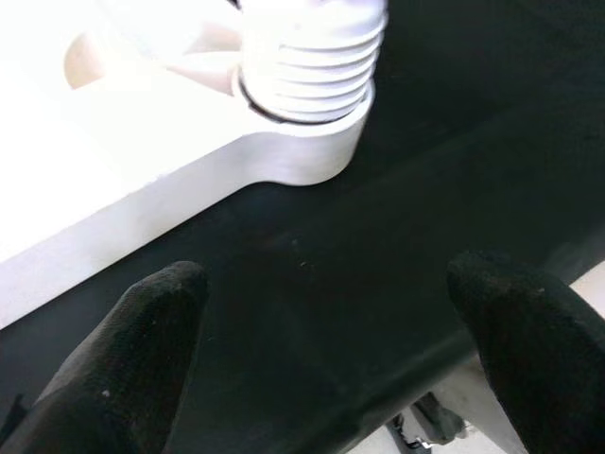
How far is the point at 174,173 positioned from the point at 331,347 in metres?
0.105

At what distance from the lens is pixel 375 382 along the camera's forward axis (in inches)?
6.94

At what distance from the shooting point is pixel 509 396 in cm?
7.6

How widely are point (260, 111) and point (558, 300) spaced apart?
14.4cm

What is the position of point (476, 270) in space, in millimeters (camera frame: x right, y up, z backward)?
(40, -10, -89)

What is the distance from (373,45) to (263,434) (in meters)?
0.162

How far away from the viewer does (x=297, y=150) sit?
190mm

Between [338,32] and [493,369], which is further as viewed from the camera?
[338,32]

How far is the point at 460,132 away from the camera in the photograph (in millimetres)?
250

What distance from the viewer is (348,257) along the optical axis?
0.202m

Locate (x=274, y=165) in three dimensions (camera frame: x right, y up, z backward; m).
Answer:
(-0.016, 0.031, -0.201)

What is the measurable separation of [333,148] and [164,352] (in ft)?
0.472

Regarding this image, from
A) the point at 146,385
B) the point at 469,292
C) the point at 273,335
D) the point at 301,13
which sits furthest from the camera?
the point at 273,335

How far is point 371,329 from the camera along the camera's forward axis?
0.186 metres

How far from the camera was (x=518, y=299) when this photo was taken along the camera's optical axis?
7.5cm

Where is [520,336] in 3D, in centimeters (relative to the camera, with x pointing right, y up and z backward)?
(4.1, -2.1, -7.2)

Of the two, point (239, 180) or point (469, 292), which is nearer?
point (469, 292)

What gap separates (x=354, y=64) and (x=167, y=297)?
0.115 meters

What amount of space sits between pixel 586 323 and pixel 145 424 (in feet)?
0.246

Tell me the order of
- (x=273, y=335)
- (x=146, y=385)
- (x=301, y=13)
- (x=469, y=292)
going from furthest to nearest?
(x=273, y=335)
(x=301, y=13)
(x=469, y=292)
(x=146, y=385)

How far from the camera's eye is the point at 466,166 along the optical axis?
23.7 cm

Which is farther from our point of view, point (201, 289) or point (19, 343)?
point (19, 343)

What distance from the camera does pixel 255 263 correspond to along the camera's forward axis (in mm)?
194
